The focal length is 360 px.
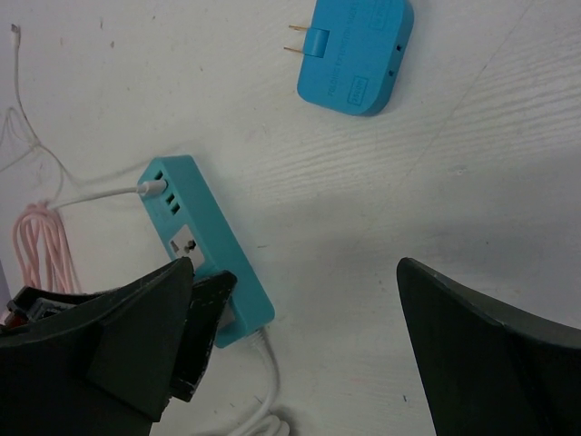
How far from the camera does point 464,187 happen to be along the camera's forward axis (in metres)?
0.18

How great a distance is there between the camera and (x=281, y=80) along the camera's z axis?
236 mm

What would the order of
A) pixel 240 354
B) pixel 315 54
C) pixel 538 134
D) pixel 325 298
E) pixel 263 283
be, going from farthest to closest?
pixel 240 354
pixel 263 283
pixel 325 298
pixel 315 54
pixel 538 134

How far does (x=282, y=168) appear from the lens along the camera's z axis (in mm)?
249

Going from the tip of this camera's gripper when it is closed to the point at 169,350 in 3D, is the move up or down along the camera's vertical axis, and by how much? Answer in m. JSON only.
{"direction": "down", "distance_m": 0.026}

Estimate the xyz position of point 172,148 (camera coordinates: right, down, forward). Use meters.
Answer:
(-0.112, -0.067, 0.316)

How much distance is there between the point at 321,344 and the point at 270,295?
53 millimetres

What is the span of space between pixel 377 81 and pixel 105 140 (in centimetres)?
31.6

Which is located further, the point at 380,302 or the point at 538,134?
the point at 380,302

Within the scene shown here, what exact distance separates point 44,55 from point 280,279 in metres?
0.42

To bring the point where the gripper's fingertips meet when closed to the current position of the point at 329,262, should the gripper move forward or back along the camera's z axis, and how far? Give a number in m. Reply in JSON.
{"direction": "forward", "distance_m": 0.092}

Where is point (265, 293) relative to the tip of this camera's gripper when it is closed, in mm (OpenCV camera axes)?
(-24, 37, 130)

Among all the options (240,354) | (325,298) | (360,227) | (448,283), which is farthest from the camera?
(240,354)

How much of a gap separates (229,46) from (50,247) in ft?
1.32

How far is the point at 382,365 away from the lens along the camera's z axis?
231mm

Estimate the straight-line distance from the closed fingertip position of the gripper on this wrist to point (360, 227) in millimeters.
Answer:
85

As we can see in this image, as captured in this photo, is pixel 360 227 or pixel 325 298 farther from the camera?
pixel 325 298

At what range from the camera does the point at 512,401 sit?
69 millimetres

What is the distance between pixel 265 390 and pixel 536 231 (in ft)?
0.78

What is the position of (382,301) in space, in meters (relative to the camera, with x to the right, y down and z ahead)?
(0.053, 0.048, 0.223)

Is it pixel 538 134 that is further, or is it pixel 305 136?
pixel 305 136

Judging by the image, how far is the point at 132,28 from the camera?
319 mm

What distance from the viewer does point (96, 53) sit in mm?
360

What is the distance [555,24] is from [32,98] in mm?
571

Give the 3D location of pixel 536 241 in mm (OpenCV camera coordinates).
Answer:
(114, 8, 170)

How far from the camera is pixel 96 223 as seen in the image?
426mm

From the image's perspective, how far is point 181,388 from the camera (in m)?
0.21
